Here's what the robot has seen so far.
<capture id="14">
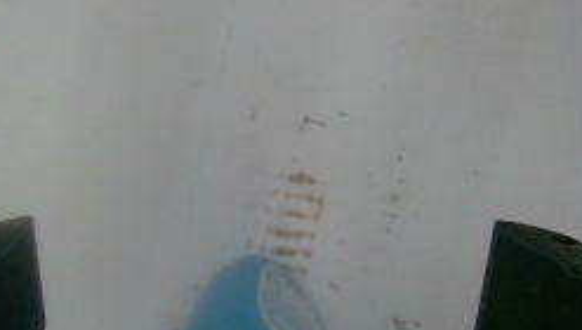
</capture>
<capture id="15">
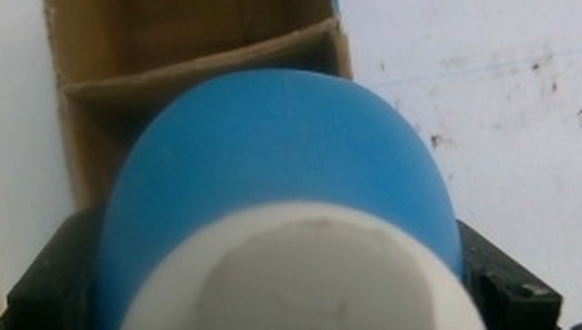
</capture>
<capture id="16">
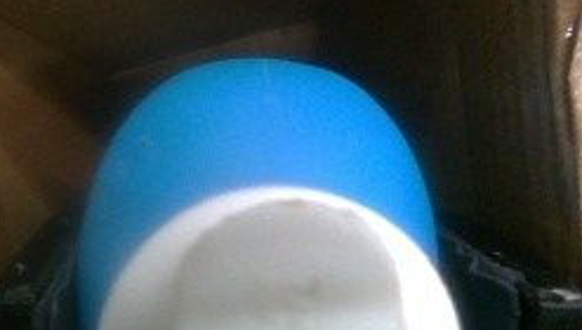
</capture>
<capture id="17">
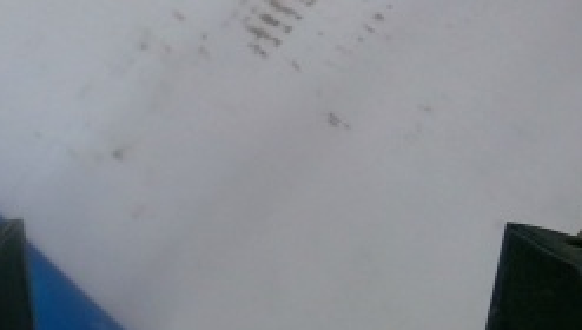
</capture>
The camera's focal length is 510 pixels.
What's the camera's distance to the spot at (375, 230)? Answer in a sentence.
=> That's 33.6 centimeters.
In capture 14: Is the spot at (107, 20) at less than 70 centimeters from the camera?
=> Yes
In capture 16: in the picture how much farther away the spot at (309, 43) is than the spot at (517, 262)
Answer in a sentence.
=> I'd say 14.7 centimeters.
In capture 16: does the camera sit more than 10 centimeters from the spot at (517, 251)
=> No
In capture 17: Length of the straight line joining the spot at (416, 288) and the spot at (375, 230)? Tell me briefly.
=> Roughly 4.4 centimeters in a straight line.
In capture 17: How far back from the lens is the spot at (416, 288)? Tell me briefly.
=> Estimated at 33.3 centimeters.
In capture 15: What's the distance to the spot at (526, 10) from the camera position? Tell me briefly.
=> 35.2 centimeters from the camera.
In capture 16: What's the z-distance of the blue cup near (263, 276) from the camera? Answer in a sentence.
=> The depth is 6.1 centimeters.
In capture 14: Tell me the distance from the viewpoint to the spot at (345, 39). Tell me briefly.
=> 30.8 centimeters, roughly.
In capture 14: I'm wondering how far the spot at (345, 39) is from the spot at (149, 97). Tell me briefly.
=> About 12.1 centimeters apart.
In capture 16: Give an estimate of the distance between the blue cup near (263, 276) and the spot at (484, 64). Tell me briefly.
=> Estimated: 4.7 centimeters.
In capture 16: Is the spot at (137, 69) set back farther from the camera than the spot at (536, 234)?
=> Yes
